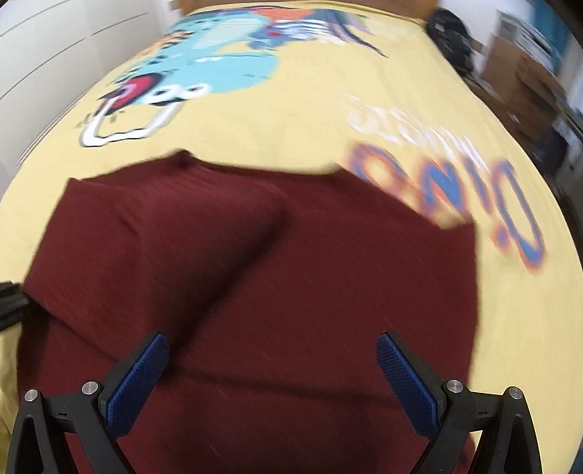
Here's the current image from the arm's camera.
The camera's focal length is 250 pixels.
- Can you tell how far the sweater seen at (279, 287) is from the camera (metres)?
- Roughly 0.195 meters from the viewpoint.
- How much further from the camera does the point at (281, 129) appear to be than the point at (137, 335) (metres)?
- About 0.150 meters further away.
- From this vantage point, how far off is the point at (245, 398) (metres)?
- I'd say 0.151 meters.
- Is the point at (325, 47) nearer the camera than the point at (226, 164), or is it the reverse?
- That's the point at (226, 164).
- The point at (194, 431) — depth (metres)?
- That's 0.133 meters.
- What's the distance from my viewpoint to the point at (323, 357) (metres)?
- 0.167 meters.
